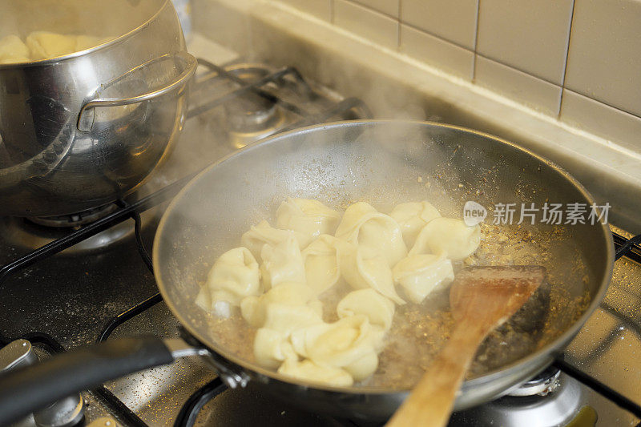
camera range gap the spot at pixel (219, 187) over the pasta dumpling seen at (342, 344): 0.14 m
how much farther the spot at pixel (574, 163) is than the wooden spatula seen at (469, 333): 0.15 m
distance the pan rim seen at (335, 388) to the pasta dumpling seen at (342, 344): 0.07 m
far object the spot at pixel (16, 20) vs the pan rim seen at (335, 388): The spot at pixel (16, 20)
Distance (the spot at pixel (16, 20), the wooden spatula seen at (469, 333)): 0.47 m
camera-to-spot at pixel (44, 166) distance: 0.63 m
